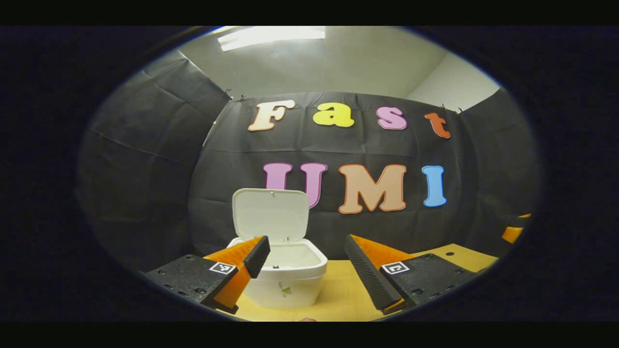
Between the white desktop bin at (286, 283) and point (342, 213), the one that lies farther from the camera is point (342, 213).
In this photo, of point (246, 143) and point (358, 254), the more distant one is point (246, 143).
Point (404, 97) has a depth from the camera of 183.2 centimetres.
The distance from the camera to point (209, 198) exceeds that to point (385, 249) by 61.1 centimetres.
In camera coordinates, point (400, 185) has a depth of 64.4 centimetres.
Measured in 3D, the distance from point (342, 213) to the white desktop bin at (286, 283) is 49.7 centimetres.
The distance from point (400, 185) to point (358, 254) is 67.4 centimetres.
